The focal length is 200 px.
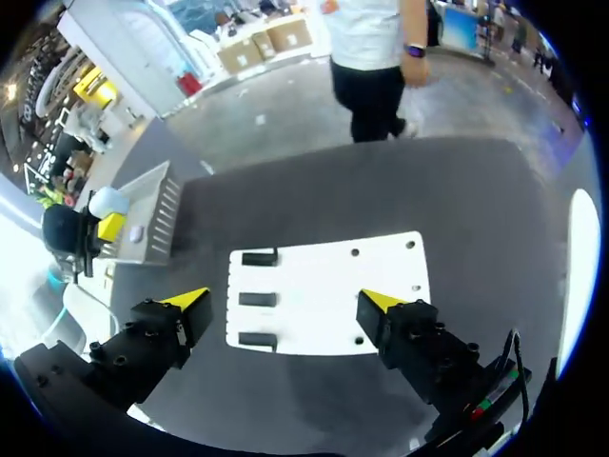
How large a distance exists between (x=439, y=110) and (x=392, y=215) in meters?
1.56

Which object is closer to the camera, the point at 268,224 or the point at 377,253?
the point at 377,253

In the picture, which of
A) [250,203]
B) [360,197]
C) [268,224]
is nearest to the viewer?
[360,197]

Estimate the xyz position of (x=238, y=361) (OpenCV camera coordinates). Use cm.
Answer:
(-8.5, 21.8, 25.2)

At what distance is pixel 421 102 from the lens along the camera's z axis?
3.851ft

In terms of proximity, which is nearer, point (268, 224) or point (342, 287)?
point (342, 287)

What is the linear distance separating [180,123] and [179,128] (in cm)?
15.1

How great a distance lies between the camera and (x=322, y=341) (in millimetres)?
231

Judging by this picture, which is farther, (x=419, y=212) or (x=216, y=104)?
(x=216, y=104)

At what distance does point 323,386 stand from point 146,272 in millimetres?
447

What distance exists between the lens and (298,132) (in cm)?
144.5

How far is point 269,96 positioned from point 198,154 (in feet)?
3.13

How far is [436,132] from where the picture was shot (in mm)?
1048

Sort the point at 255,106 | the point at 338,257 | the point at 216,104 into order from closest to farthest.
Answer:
the point at 338,257 → the point at 255,106 → the point at 216,104

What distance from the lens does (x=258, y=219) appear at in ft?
1.12

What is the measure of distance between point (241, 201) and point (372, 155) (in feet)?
0.83

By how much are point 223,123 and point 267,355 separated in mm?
2161

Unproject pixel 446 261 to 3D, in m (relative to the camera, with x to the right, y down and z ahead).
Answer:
(0.216, 0.055, 0.218)

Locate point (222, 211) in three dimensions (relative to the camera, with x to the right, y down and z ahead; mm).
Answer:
(-136, -20, 375)

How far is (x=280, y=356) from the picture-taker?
24.1cm

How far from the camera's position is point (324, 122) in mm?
1415

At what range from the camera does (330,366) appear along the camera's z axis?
0.22 meters

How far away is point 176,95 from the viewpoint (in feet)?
7.86
